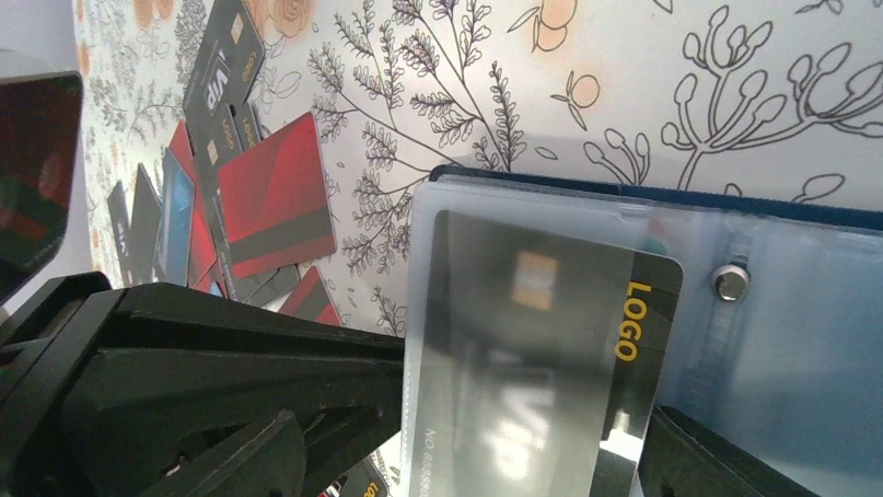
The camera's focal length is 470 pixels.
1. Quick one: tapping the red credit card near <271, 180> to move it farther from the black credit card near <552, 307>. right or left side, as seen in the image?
Right
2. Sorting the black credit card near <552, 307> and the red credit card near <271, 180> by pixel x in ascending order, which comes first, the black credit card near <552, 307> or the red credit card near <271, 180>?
The red credit card
